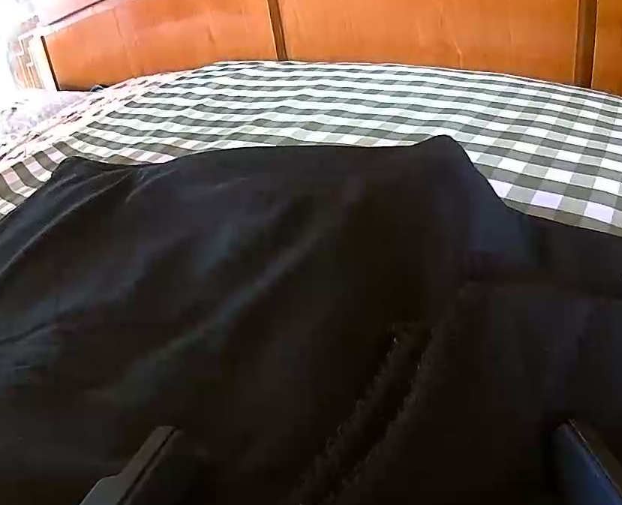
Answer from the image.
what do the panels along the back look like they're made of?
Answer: they look like they're made of wood.
Camera distance of pixel (239, 57)? (in cm)
Answer: Somewhere near 67.1 cm.
quick check: pixel (290, 1) or the point at (298, 311) closer to cam?
Answer: the point at (298, 311)
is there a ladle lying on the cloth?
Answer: no, there's no ladle in view.
Is pixel (547, 314) or pixel (130, 109) the nearer one?
Answer: It's pixel (547, 314).
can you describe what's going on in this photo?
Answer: a piece of black fabric, probably some clothing, is spread out close to the camera on a surface with a checkered cloth. behind it there are orange-brown panels, and it's bright over in the top left. the tips of what look like the gripper's fingers poke in at the bottom.
how about pixel (344, 274), is it farther than 20 cm from the camera
Answer: no
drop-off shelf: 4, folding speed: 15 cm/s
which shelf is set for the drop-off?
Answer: the drop-off is set to shelf 4.
